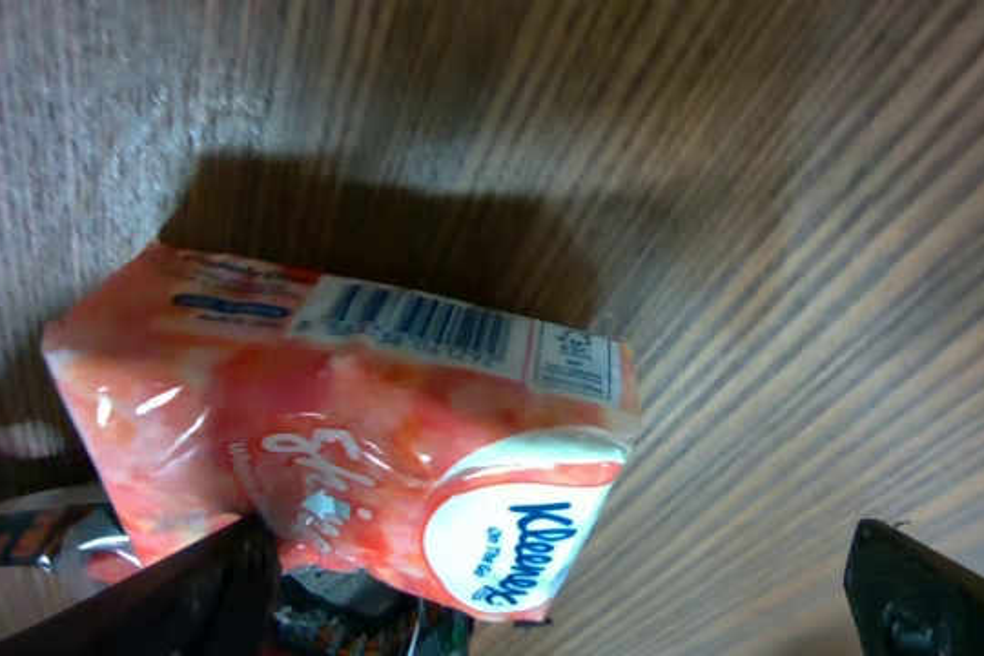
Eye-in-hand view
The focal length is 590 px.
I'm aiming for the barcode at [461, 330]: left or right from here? left
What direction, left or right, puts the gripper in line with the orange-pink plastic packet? left
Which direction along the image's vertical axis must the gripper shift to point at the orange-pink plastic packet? up
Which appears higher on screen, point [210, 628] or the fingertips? the fingertips
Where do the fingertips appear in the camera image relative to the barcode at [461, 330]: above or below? below
